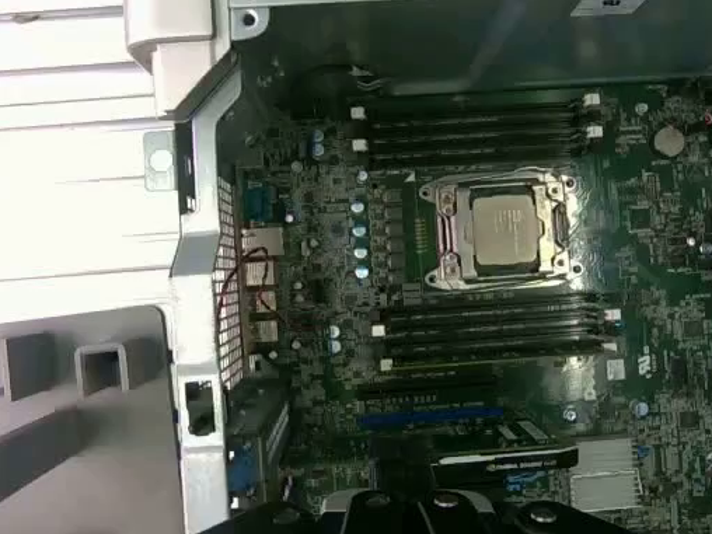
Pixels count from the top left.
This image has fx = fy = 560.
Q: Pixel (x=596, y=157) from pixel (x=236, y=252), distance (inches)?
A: Just about 9.4 in.
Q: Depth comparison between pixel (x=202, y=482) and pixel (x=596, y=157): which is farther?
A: It's pixel (x=596, y=157).
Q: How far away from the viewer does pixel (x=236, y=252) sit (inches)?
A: The depth is 12.6 in.
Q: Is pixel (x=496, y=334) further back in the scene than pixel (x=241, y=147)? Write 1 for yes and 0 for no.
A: 1
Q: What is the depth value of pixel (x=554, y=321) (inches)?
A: The depth is 14.0 in.
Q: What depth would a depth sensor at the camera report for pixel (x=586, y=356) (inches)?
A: I'd estimate 14.1 in.
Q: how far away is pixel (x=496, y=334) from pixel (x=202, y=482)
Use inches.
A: Looks like 8.4 in.
